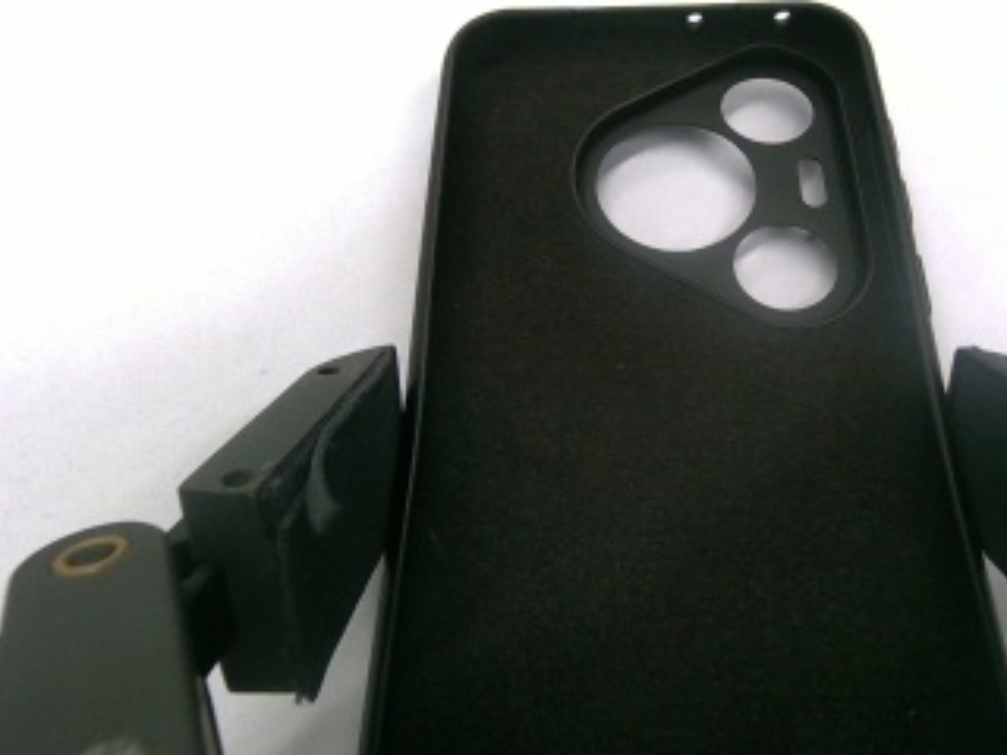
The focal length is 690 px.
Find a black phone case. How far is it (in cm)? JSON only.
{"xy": [690, 580], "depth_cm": 8.0}
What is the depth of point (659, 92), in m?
0.114
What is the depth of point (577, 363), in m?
0.092
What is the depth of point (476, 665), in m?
0.076
